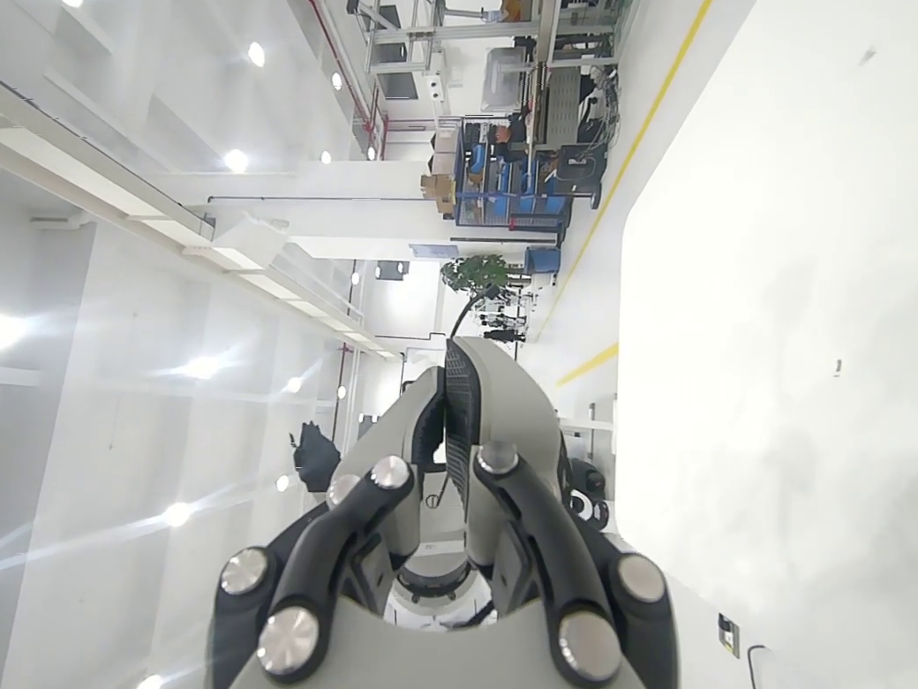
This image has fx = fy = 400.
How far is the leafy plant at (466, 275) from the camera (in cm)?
613.5
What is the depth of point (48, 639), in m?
4.07
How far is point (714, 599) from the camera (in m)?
0.37
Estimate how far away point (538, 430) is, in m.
0.10
